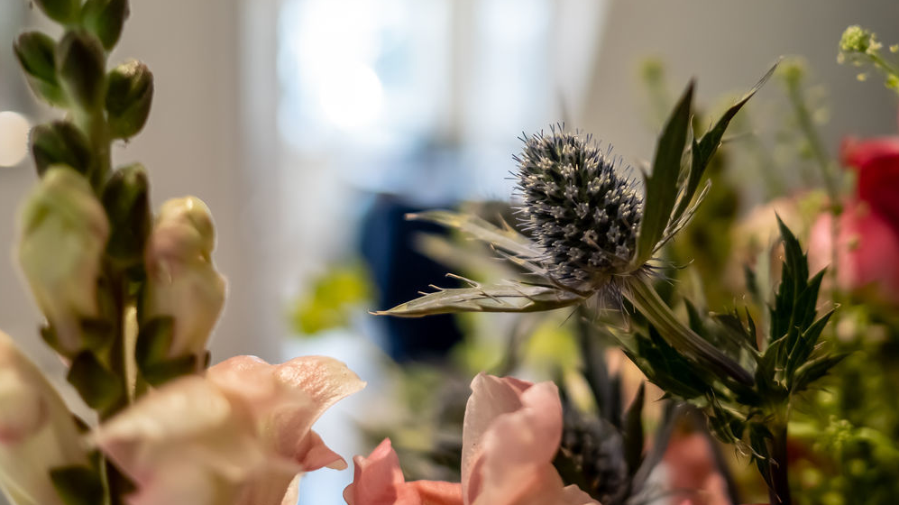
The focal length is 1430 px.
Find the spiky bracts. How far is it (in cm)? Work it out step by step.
Location: (577, 207)
Endpoints: (548, 131), (606, 282)
Apparent span = sqrt((606 - 548)**2 + (282 - 131)**2) = 162 px
Physical span ~ 2.6 cm
Distance = focal length * physical span / apparent span = 1430 * 2.6 / 162 = 23.0 cm
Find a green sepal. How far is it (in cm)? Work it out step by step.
Location: (490, 300)
Endpoints: (377, 315), (585, 294)
Apparent span = sqrt((585 - 377)**2 + (315 - 294)**2) = 209 px
Physical span ~ 3.2 cm
Distance = focal length * physical span / apparent span = 1430 * 3.2 / 209 = 21.9 cm
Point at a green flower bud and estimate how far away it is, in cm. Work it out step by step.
Location: (63, 252)
Endpoints: (59, 164), (68, 353)
Apparent span = sqrt((68 - 59)**2 + (353 - 164)**2) = 189 px
Physical span ~ 2.5 cm
Distance = focal length * physical span / apparent span = 1430 * 2.5 / 189 = 18.9 cm
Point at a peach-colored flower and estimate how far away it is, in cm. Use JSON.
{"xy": [225, 451], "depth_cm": 18.3}
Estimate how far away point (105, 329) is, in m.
0.197
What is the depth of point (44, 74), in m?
0.206
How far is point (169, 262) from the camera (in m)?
0.201
